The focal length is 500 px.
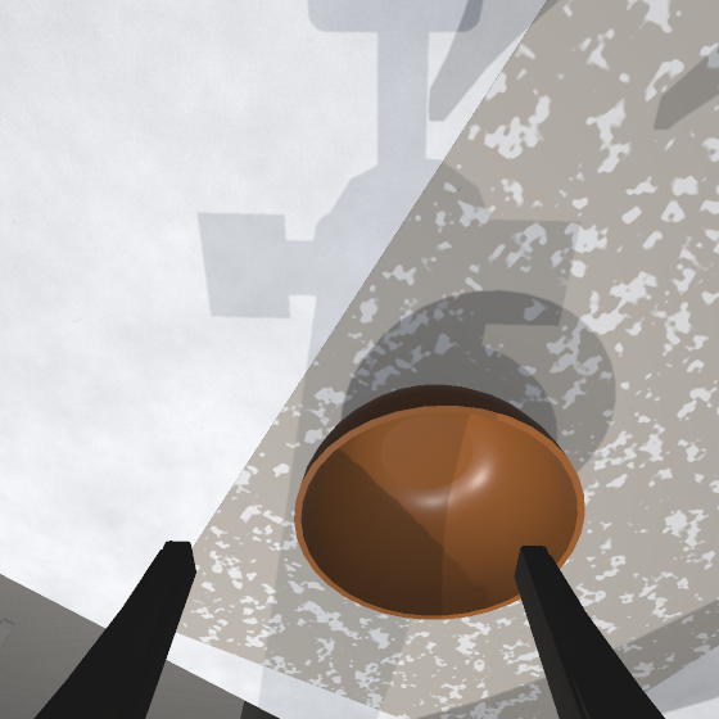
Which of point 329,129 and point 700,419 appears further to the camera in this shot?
point 700,419

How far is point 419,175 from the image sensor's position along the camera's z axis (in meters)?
0.20

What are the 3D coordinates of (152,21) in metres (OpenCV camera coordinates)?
(-0.075, -0.122, 0.182)

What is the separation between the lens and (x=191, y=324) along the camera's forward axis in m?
0.24

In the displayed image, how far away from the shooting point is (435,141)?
19.7cm

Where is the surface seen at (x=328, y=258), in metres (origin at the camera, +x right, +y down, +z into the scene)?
(-0.014, -0.044, 0.220)

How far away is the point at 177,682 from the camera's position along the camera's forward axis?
5.642ft

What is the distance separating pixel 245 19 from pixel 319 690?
0.41 m

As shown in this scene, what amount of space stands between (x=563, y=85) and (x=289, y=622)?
0.33 m

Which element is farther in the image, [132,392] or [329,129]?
[132,392]

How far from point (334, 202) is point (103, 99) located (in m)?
0.10

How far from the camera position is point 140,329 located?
0.782 ft

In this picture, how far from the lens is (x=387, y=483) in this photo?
270 millimetres

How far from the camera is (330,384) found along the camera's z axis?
24.8 cm

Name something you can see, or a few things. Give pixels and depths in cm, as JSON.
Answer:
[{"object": "bowl", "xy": [435, 502], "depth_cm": 27.4}]

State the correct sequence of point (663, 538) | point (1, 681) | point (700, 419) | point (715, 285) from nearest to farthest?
point (715, 285)
point (700, 419)
point (663, 538)
point (1, 681)

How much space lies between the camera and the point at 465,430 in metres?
0.25

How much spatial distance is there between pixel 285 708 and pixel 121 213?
36.8 cm
